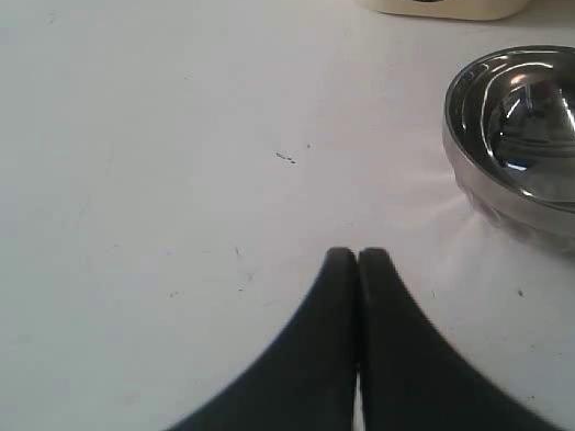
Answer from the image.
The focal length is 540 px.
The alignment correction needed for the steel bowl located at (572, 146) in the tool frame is 11.1 centimetres right and 2.6 centimetres down.
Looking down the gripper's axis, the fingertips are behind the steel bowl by 15.6 centimetres.
